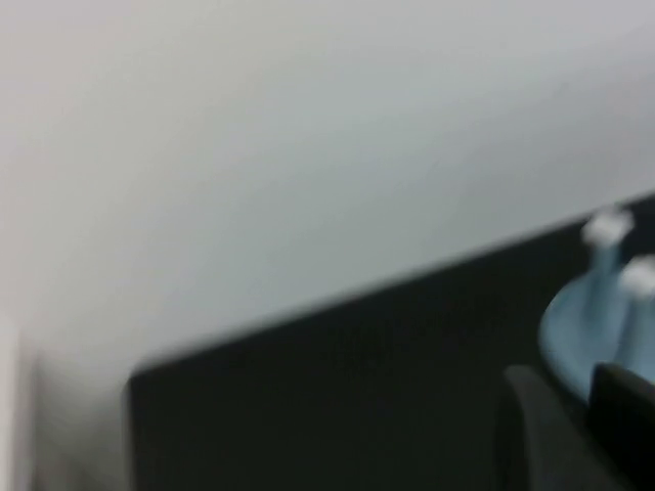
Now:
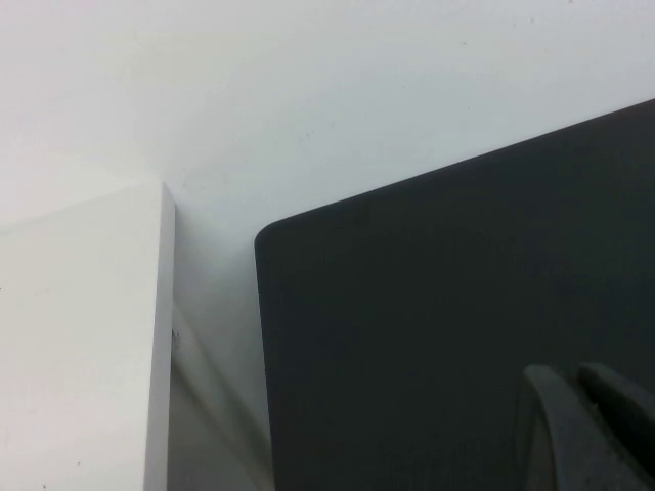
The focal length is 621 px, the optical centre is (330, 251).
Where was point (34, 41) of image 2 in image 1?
out of view
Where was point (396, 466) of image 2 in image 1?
out of view
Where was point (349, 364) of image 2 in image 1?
out of view
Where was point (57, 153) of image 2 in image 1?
out of view
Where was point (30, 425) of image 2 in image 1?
out of view
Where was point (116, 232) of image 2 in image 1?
out of view
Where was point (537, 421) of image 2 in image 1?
on the gripper
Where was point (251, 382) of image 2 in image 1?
out of view
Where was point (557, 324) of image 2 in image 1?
out of view
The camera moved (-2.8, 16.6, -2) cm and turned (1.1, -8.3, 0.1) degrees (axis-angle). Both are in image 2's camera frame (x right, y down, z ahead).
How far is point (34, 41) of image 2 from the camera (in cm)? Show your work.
Match in image 1: out of view, so can't triangulate
Estimated depth ≈ 58.6 cm
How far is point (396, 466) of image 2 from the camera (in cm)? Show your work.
Match in image 1: out of view, so can't triangulate
Estimated depth ≈ 48.0 cm
